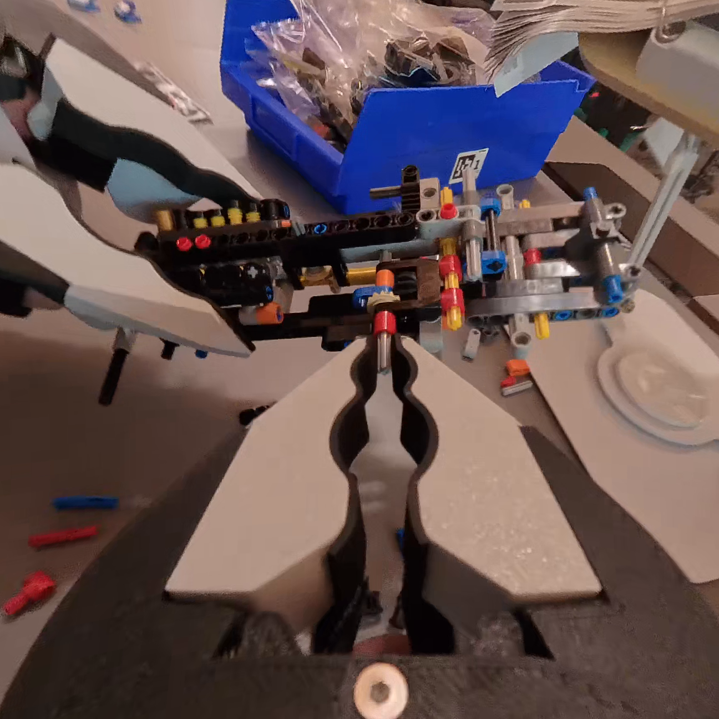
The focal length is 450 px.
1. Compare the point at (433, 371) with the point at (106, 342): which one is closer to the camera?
The point at (433, 371)
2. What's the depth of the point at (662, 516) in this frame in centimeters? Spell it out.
Twenty-three centimetres
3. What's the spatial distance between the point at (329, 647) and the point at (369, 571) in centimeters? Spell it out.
Three centimetres
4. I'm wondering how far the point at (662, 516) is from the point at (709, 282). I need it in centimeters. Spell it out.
Thirty centimetres
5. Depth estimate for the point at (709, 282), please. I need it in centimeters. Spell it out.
Forty-one centimetres
